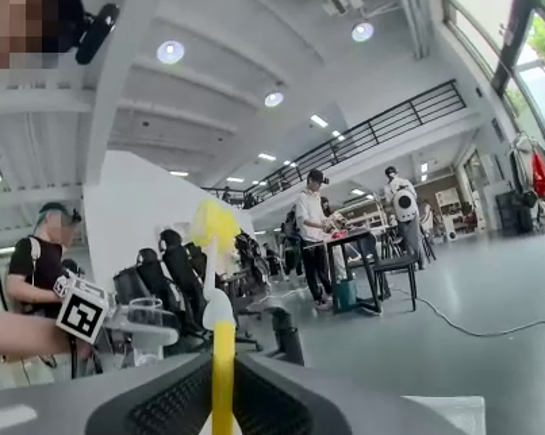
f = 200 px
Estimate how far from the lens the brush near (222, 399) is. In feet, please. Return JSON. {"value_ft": 0.3}
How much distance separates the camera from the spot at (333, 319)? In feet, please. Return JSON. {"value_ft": 5.9}
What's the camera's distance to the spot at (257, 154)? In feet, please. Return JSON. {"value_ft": 26.3}
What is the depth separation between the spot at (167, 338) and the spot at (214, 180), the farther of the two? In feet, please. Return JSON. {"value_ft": 29.9}
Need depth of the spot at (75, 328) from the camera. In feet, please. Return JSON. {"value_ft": 0.5}
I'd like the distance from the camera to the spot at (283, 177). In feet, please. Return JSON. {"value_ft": 25.1}
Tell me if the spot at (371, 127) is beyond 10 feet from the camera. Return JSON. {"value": true}
